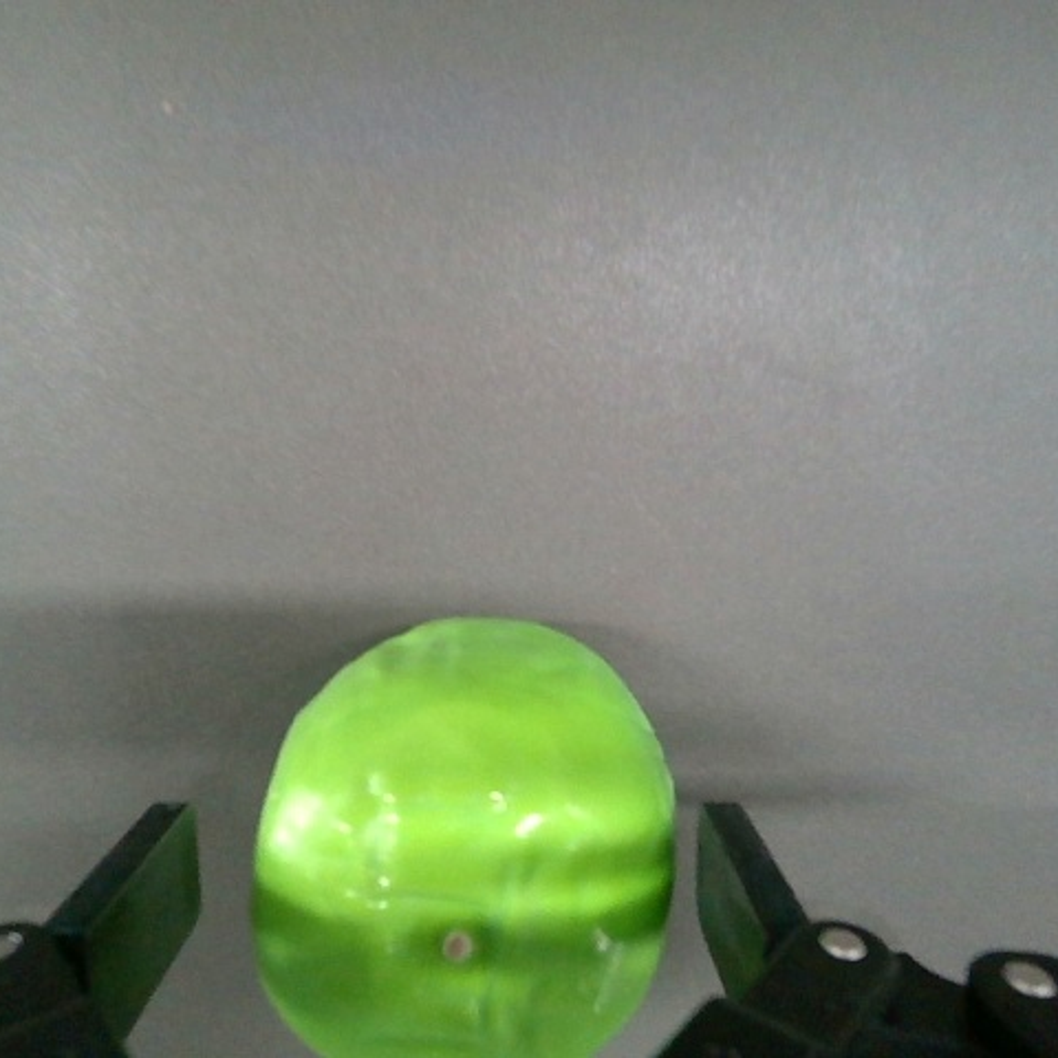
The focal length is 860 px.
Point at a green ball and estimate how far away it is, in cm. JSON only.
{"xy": [463, 849], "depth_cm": 11.5}
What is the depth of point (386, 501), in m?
0.177
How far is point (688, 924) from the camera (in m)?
0.182
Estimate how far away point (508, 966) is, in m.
0.116
